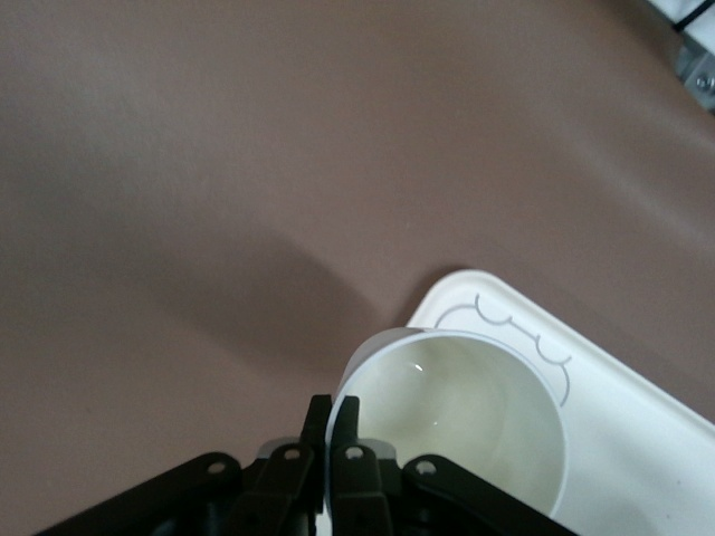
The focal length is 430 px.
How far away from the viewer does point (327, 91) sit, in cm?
27.5 cm

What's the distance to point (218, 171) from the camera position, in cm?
26.9 cm

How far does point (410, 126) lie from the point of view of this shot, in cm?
28.0 cm

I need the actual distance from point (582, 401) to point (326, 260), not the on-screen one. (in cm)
19.6 cm

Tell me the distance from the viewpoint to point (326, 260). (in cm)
27.5 cm

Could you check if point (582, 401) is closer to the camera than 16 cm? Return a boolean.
false

